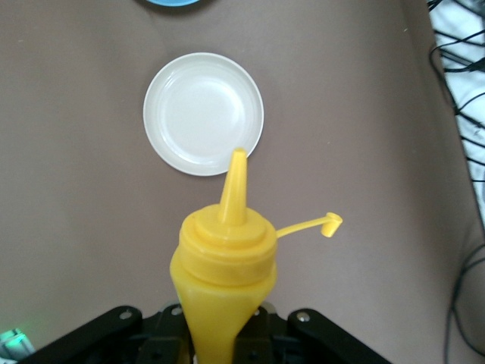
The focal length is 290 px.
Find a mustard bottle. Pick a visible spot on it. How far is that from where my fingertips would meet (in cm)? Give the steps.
Where the fingertips would meet: pixel (225, 290), depth ≈ 16.4 cm
Mustard bottle: pixel (223, 265), depth ≈ 9.8 cm
Forward = object depth - fingertip depth = 9.8 - 16.4 = -6.6 cm
Right of the fingertips ≈ 0.4 cm
Down from the fingertips ≈ -3.2 cm
Straight-line distance = √(forward² + right² + down²) = √((-6.6)² + 0.4² + (-3.2)²) = 7.3 cm
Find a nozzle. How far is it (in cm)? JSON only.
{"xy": [231, 215], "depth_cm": 10.7}
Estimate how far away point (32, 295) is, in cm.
57.5
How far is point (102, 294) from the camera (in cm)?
57.6
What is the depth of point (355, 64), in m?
0.496
